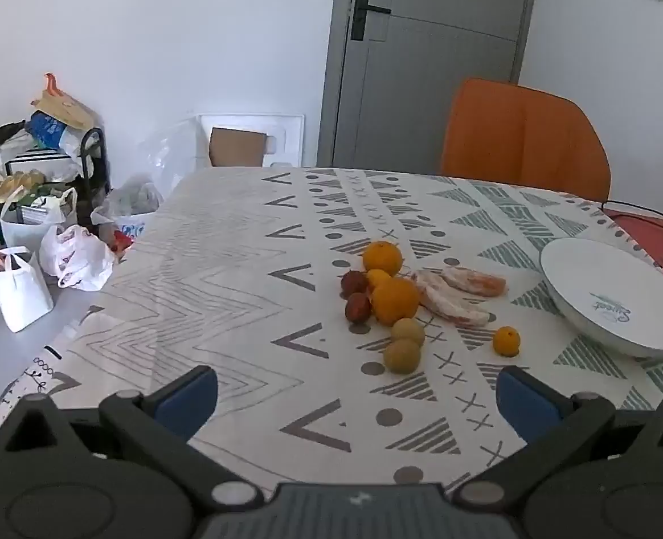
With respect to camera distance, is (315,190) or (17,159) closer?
(315,190)

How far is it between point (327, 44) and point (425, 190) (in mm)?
1298

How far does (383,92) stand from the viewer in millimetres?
1738

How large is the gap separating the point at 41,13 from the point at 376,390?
2.118m

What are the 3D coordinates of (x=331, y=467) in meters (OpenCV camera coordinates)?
(-0.002, 0.122, 0.242)

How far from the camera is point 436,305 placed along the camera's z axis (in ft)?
1.231

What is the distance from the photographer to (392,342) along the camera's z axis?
0.323m

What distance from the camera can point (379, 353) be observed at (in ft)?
1.095

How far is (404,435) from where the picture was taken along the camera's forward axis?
26.7cm

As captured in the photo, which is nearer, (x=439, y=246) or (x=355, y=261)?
(x=355, y=261)

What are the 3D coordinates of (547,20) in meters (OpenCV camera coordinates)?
(0.919, -1.091, 1.438)

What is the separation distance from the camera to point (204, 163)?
1.691 metres

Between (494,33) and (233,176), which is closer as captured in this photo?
(233,176)

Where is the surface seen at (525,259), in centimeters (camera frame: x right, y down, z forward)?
(23.4, -1.2, 47.6)

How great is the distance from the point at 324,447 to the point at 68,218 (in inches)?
63.94

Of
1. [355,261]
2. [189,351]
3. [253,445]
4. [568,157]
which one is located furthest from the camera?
[568,157]

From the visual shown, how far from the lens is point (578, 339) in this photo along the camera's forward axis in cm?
36.1

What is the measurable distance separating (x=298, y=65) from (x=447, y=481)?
174.9cm

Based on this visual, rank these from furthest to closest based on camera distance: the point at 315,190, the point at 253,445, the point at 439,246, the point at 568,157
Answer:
the point at 568,157, the point at 315,190, the point at 439,246, the point at 253,445

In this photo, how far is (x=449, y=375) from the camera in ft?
1.042

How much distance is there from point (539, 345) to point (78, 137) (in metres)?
1.832

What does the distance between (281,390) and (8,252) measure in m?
1.397

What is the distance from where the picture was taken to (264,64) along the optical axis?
64.52 inches
